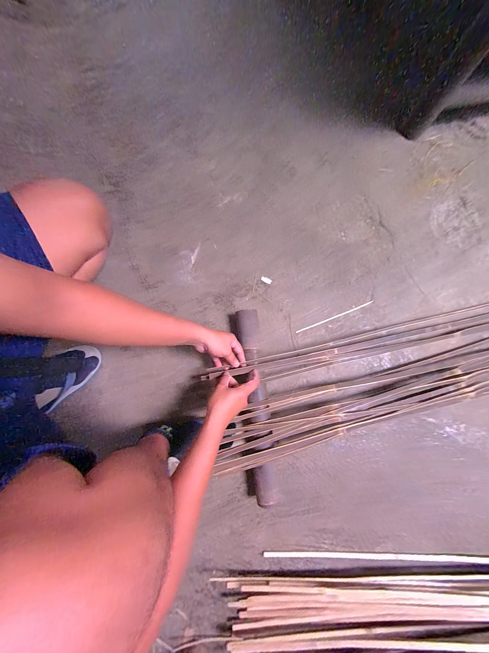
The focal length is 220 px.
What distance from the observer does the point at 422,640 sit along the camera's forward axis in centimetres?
47.9

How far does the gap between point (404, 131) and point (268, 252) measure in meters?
0.683

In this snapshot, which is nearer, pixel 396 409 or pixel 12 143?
pixel 396 409

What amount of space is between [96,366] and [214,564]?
1.927 feet

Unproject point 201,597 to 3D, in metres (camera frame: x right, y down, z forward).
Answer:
(-0.104, 0.648, 0.532)

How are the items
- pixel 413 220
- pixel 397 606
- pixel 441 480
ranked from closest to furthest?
pixel 397 606 → pixel 441 480 → pixel 413 220

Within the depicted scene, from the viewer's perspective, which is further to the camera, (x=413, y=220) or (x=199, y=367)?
(x=413, y=220)

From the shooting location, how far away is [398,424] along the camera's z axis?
0.627 meters

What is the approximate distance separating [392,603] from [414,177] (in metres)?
1.213

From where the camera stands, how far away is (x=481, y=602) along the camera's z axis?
1.566 ft

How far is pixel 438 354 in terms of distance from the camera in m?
0.652

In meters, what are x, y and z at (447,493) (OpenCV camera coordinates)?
(0.545, 0.449, 0.597)

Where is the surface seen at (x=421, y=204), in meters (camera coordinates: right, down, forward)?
(0.612, -0.423, 0.768)

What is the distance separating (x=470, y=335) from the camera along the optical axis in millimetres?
653

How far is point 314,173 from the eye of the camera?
0.789 metres

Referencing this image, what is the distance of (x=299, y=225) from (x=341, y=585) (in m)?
0.972

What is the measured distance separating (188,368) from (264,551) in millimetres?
495

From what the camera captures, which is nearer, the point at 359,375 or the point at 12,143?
the point at 359,375

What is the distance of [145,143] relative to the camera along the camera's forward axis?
80.8 centimetres

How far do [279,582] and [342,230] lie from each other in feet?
3.210

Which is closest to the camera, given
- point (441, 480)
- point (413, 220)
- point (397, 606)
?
point (397, 606)

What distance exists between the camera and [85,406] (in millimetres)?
611

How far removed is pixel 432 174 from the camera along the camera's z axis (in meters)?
0.791
